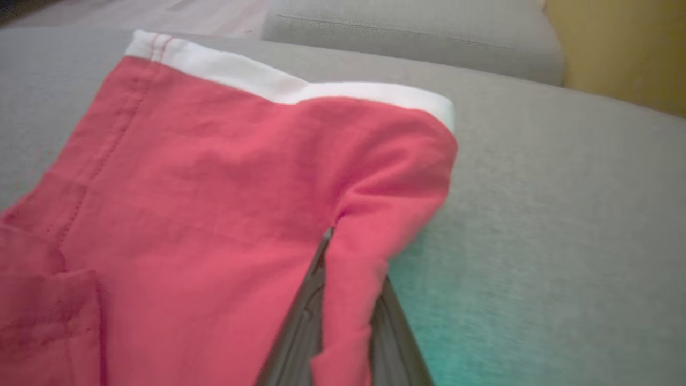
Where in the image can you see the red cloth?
(214, 187)

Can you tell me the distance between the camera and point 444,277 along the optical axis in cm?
12.3

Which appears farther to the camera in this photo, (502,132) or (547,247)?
(502,132)

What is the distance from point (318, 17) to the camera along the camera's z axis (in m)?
0.443

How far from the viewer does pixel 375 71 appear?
0.796ft

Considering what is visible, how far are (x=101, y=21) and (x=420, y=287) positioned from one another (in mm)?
2019

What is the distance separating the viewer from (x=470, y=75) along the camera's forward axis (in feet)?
0.829

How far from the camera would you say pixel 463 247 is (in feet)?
0.434

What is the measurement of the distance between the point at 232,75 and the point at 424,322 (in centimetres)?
14.7

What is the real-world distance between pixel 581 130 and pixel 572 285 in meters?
0.152

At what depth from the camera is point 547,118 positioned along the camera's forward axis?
0.211 m

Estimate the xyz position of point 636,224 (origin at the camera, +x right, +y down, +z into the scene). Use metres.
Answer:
(0.173, 0.006, 0.148)

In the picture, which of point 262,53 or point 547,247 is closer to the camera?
point 547,247

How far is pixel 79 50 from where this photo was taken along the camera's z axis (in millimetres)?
266

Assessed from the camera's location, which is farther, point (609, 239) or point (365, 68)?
point (365, 68)

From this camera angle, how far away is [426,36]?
42.2 cm

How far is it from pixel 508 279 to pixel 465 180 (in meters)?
0.062

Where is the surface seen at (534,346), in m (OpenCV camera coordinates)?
(0.080, 0.055, 0.109)
